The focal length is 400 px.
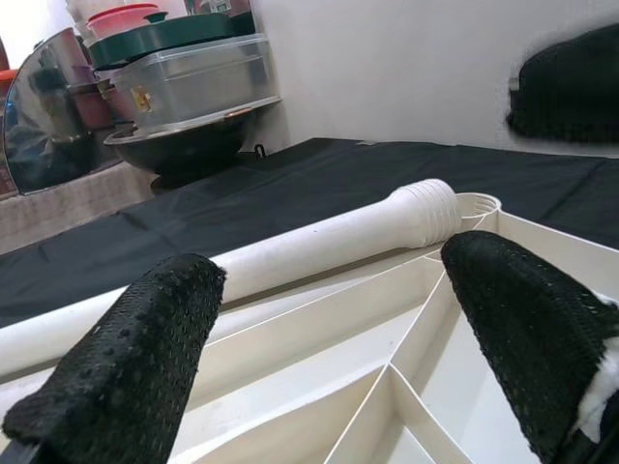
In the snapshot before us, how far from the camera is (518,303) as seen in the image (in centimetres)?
7.5

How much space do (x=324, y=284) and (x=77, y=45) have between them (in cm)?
111.1

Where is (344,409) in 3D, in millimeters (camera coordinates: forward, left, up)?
(174, -15, -79)

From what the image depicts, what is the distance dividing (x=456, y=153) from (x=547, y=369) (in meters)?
0.55

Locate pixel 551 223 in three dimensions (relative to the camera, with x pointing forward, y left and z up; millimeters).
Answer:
(338, -213, 9)

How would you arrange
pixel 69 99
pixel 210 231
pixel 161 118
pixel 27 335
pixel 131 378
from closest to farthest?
pixel 131 378 → pixel 27 335 → pixel 210 231 → pixel 161 118 → pixel 69 99

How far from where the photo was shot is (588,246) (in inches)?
9.67

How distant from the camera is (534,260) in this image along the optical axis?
77mm

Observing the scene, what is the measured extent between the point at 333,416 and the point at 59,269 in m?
0.41

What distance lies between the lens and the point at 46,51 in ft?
3.08

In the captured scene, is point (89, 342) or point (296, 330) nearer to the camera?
point (89, 342)

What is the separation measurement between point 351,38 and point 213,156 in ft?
1.23

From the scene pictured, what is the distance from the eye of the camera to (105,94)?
1.03m

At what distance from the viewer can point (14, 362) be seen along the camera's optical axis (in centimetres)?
22.8

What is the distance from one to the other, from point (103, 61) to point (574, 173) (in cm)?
84.0

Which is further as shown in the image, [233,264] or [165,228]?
[165,228]

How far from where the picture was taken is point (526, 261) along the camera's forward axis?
7.7 cm

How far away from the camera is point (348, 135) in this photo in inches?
31.01

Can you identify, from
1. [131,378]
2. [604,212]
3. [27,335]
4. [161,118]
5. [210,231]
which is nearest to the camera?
[131,378]

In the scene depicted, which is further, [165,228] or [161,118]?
[161,118]

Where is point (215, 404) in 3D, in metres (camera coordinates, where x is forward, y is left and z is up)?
(0.212, 0.052, -0.094)

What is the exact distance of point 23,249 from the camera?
549 millimetres

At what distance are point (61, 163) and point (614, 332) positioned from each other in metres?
1.13
